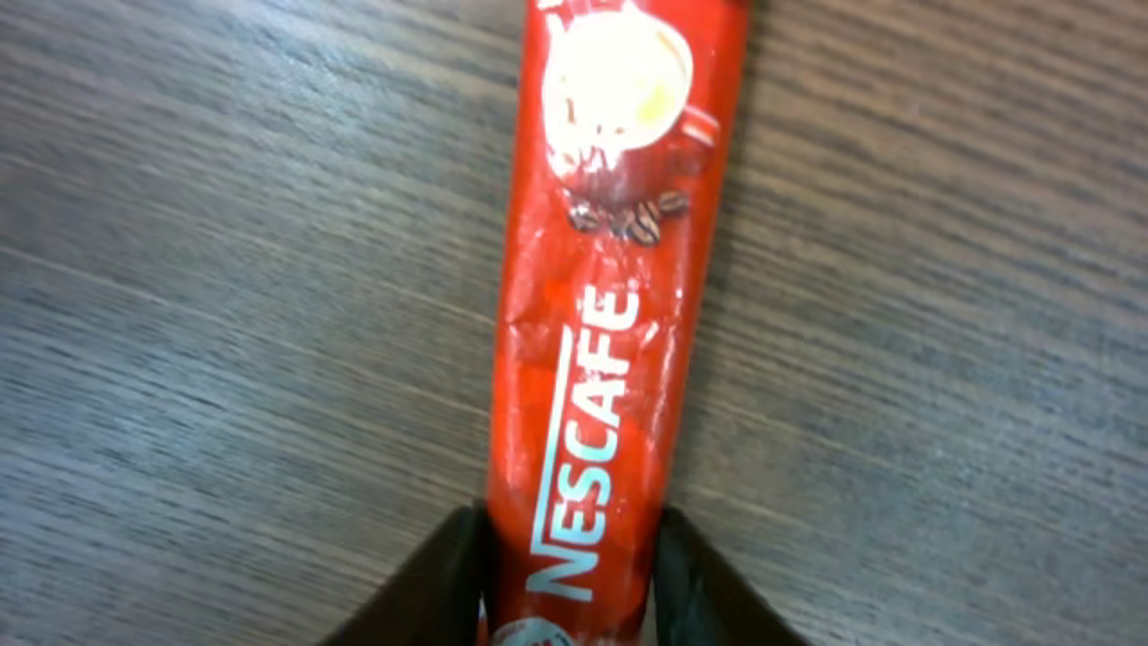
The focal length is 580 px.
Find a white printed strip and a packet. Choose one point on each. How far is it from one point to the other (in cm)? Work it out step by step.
White printed strip: pixel (567, 332), depth ≈ 7.7 cm
Packet: pixel (632, 63), depth ≈ 7.0 cm
Difference in the image plane ≈ 3.4 cm
Depth difference = 7.7 - 7.0 = 0.7 cm
Total distance = sqrt(difference in the image plane^2 + depth difference^2) = sqrt(3.4^2 + 0.7^2) = 3.5 cm
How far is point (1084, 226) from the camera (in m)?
0.08
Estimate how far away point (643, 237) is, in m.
0.07
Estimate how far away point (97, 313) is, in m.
0.10
